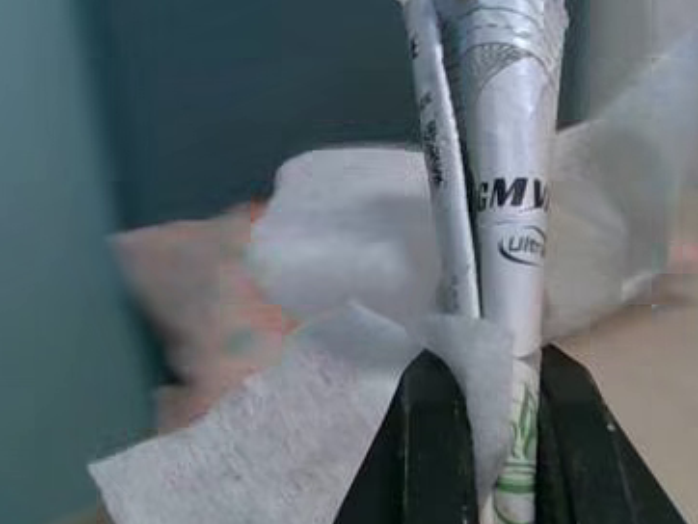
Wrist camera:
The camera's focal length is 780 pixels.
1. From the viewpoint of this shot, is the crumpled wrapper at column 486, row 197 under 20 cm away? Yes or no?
Yes
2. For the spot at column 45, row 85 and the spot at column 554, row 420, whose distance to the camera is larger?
spot at column 45, row 85
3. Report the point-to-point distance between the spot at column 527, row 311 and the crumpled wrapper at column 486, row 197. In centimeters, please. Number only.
1.7
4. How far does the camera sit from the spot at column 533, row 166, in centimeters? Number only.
10.1
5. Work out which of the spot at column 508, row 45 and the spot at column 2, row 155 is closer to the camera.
spot at column 508, row 45
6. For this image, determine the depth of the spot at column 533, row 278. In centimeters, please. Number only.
9.4
